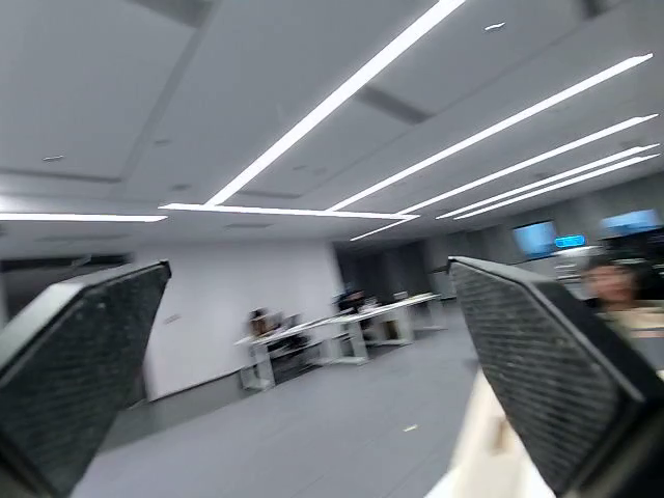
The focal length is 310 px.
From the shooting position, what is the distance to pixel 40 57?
151.9cm

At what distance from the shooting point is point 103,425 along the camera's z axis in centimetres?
6.4

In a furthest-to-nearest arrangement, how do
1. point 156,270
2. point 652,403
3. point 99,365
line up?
point 156,270
point 99,365
point 652,403

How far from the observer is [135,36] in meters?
1.539

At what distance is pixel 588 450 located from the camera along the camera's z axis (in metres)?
0.048

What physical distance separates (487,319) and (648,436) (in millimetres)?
32

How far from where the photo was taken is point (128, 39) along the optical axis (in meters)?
1.544

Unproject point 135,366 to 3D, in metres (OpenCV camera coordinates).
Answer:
(-0.046, 0.025, 0.075)

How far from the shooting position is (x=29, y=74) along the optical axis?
1584mm

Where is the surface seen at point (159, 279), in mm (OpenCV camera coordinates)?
(-46, 5, 86)

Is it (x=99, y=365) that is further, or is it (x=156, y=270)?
(x=156, y=270)

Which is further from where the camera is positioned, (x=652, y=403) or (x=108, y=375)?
(x=108, y=375)

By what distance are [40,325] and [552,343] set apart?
3.34 inches

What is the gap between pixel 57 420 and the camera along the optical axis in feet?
0.173

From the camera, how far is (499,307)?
6.6 centimetres

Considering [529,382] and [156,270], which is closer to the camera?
[529,382]

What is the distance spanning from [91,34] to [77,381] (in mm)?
2109

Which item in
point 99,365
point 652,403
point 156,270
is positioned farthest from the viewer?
point 156,270

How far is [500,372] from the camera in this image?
0.223ft

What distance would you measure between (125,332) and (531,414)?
86 millimetres

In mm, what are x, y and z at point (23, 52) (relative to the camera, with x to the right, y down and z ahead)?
(-1487, -1019, 1468)

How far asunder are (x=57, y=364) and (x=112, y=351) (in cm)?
1.3
